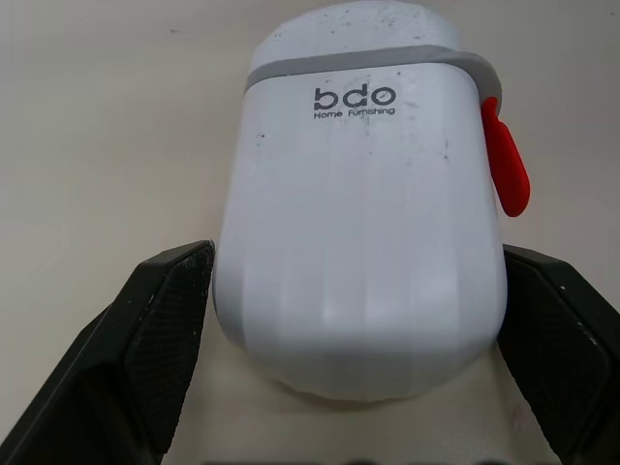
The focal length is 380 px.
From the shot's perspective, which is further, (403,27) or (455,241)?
(403,27)

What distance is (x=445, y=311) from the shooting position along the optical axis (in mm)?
65

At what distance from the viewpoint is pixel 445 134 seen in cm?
8.2

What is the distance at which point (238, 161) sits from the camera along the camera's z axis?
0.090m

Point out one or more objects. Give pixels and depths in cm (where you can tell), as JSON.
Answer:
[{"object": "grey band", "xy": [358, 63]}, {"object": "soap case", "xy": [360, 212], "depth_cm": 7.5}]

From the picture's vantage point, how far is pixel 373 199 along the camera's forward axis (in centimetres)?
7.6

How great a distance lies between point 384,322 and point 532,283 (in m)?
0.033

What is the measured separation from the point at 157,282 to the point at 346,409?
4.9 cm

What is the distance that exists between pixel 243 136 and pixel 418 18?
0.056 meters

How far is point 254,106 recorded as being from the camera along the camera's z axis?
0.326 ft

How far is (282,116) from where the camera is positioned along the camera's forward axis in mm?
92

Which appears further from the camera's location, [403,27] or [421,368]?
[403,27]

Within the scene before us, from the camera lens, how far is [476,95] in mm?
94

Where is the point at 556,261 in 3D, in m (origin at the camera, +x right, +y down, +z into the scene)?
(0.050, 0.006, 0.076)

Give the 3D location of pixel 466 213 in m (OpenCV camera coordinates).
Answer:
(0.030, -0.004, 0.073)

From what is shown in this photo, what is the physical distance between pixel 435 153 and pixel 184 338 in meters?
0.065

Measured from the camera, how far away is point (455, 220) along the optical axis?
0.072m
